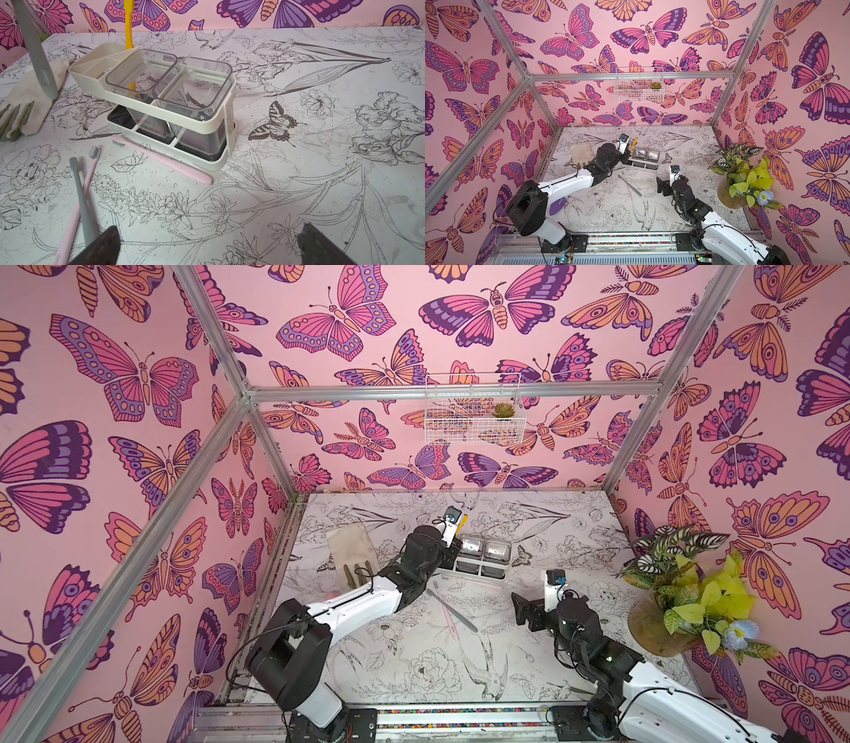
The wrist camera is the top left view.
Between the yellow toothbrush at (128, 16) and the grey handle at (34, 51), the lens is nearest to the grey handle.
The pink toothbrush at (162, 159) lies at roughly 10.9 in from the camera.
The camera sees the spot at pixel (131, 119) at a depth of 12.9 in.
